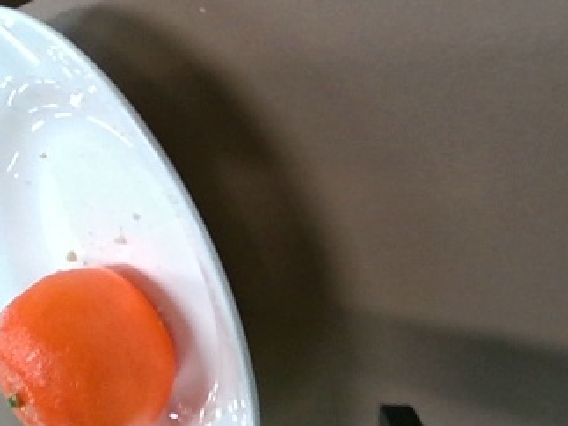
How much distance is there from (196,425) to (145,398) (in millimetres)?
25

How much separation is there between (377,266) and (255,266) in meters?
0.051

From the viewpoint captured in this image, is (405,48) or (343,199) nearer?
(405,48)

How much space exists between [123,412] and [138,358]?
2.0 cm

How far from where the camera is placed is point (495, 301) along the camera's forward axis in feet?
0.565

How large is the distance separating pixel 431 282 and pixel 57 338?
13.8cm

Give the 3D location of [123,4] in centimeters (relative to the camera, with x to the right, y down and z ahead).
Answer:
(-5.5, -7.2, 22.7)

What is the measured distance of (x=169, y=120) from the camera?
23.3 centimetres

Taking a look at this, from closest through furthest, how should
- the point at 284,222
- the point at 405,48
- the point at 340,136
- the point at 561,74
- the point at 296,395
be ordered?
the point at 561,74 < the point at 405,48 < the point at 340,136 < the point at 284,222 < the point at 296,395

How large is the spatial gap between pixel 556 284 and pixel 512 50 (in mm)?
54

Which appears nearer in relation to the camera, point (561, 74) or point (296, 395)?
point (561, 74)

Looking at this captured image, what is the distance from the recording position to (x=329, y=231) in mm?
201

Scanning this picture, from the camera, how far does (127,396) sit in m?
0.253

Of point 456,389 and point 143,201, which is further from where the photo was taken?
point 143,201

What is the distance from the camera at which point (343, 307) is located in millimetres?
209

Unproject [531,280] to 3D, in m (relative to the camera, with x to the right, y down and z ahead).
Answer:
(0.057, 0.015, 0.163)

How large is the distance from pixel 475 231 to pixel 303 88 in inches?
2.34

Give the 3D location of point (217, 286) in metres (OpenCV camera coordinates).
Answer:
(-0.019, 0.020, 0.192)

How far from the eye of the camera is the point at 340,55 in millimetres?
175

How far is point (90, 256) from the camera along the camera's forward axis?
11.93 inches

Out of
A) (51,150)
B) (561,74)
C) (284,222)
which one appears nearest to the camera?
(561,74)

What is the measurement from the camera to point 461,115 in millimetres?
159

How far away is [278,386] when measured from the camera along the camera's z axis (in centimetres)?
24.6
